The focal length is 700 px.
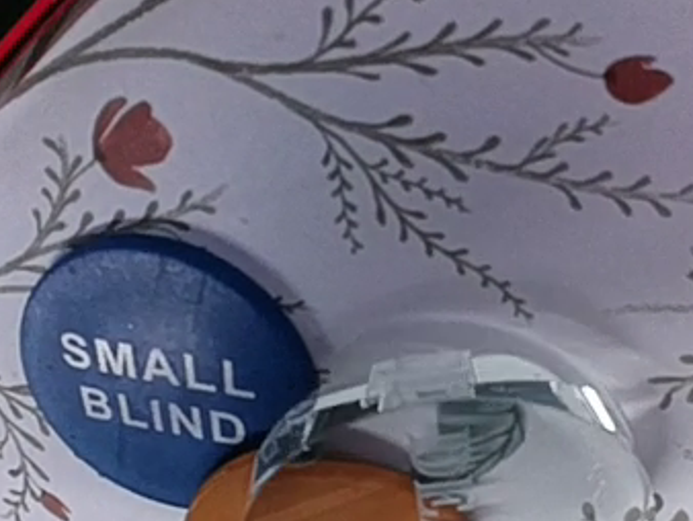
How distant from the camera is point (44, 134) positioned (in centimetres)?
8.8

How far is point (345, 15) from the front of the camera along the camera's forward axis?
7.4 cm

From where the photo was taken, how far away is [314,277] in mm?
90

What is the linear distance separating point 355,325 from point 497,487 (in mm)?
31

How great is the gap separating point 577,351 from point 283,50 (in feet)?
0.173

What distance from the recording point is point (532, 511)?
3.78 inches

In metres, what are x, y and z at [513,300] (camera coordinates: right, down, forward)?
(0.021, 0.005, 0.086)

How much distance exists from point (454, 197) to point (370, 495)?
1.73 inches

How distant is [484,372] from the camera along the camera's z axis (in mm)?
92

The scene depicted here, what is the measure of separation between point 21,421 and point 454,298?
8.0 cm

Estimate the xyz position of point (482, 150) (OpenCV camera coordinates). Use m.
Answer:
(0.015, -0.013, 0.078)

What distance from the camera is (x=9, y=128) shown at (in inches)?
3.47

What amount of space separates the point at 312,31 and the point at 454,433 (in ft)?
0.179

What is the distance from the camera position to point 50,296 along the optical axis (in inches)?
3.78

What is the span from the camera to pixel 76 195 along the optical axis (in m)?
0.091

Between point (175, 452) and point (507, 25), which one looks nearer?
point (507, 25)

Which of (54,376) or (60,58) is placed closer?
(60,58)

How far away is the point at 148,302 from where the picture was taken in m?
0.093

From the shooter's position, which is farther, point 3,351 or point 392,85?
point 3,351

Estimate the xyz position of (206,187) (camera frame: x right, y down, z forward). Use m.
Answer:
(-0.018, -0.009, 0.087)
